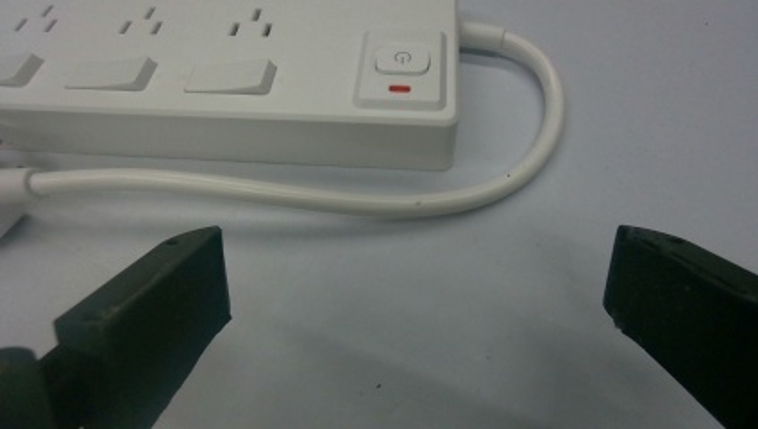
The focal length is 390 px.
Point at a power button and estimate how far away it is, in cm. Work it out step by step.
Location: (401, 58)
Endpoints: (376, 59), (429, 59)
Size in pixels = 429 - 376 = 53 px
Real size ≈ 1.8 cm
Distance from the camera = focal length · real size / size in pixels = 390 · 1.8 / 53 = 13.2 cm
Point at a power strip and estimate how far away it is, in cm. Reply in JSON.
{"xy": [294, 81], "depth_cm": 13.3}
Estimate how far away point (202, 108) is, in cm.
12.8
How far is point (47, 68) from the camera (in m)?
0.141
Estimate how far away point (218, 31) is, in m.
0.147
